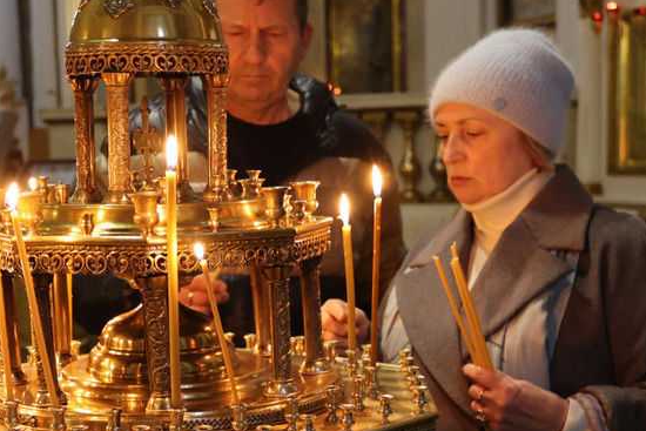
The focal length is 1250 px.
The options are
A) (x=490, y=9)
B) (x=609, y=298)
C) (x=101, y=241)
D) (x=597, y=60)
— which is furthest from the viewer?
(x=490, y=9)

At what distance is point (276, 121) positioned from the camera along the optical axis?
99.8 inches

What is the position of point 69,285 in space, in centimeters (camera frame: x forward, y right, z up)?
(191, -39, -11)

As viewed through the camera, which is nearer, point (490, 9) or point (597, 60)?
point (597, 60)

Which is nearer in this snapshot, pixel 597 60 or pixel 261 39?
pixel 261 39

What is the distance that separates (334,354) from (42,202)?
593 millimetres

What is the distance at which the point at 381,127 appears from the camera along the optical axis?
10.4 m

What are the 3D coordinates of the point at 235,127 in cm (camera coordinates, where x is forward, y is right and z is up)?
(251, -18, 18)

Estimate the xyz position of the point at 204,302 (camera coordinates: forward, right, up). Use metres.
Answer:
(1.96, -0.19, -0.14)

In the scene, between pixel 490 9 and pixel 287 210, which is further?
pixel 490 9

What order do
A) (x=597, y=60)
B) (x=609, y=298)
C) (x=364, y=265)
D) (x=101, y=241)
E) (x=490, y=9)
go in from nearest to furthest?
1. (x=101, y=241)
2. (x=609, y=298)
3. (x=364, y=265)
4. (x=597, y=60)
5. (x=490, y=9)

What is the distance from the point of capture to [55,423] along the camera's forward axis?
1613 mm

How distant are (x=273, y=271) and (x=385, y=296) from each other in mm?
729

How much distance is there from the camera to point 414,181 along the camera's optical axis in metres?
10.1

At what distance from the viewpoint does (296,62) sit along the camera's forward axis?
8.00 ft

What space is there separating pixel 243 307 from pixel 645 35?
5706 millimetres

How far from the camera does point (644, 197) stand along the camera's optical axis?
763 centimetres

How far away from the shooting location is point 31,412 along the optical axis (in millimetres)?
1671

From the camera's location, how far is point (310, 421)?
162 cm

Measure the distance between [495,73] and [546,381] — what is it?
1.64 ft

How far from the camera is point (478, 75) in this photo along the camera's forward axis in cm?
204

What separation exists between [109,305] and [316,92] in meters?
0.61

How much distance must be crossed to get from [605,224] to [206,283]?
0.77m
